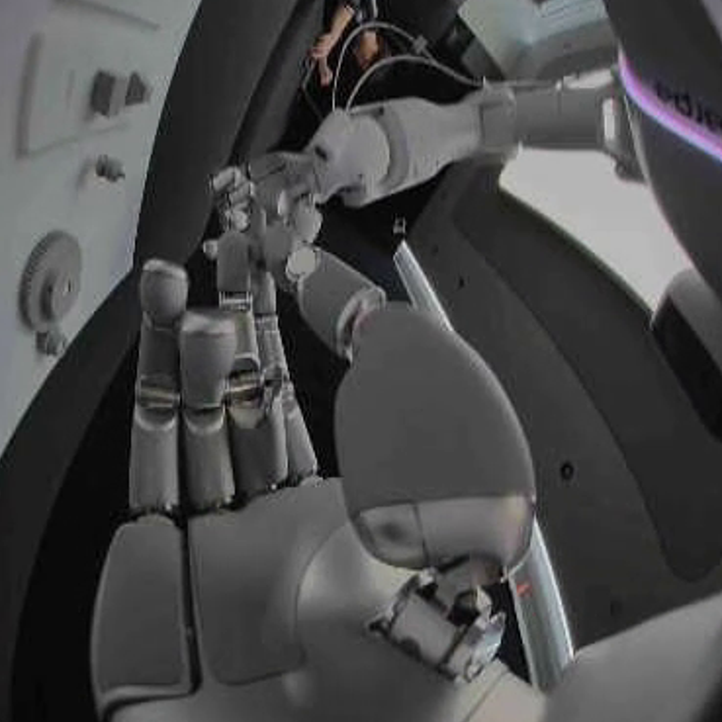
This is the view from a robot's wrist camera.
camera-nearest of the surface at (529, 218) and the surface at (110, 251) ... surface at (110, 251)
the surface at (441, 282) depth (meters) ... 2.26
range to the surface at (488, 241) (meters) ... 1.87
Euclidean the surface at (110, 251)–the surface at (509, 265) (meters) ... 2.06
